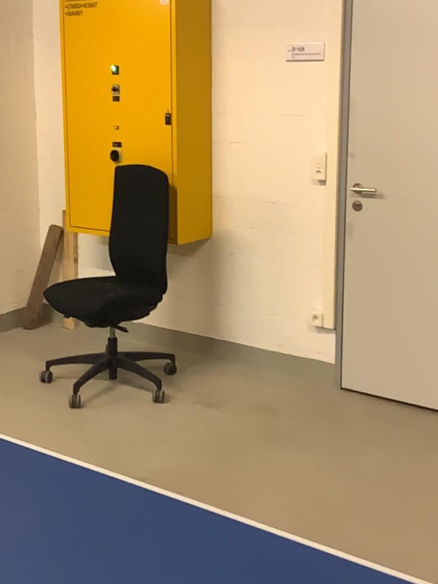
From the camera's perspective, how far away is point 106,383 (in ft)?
15.1

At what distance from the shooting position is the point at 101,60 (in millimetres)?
4747

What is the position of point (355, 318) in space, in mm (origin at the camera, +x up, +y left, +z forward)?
(-128, -663, 4493)

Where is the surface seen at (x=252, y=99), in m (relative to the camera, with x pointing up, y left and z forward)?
(0.98, -0.17, 4.61)

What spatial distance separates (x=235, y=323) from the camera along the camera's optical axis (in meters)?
4.98

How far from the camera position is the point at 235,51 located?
4611 millimetres

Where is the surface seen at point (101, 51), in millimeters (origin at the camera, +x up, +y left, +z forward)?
(1268, 619, 4736)

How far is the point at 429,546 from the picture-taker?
3.12 metres

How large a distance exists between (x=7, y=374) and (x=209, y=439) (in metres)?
1.28

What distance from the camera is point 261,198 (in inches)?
185

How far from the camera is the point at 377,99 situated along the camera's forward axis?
13.8ft

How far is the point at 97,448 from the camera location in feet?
12.8

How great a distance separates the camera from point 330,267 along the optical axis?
452 centimetres

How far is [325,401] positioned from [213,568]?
2.94 metres
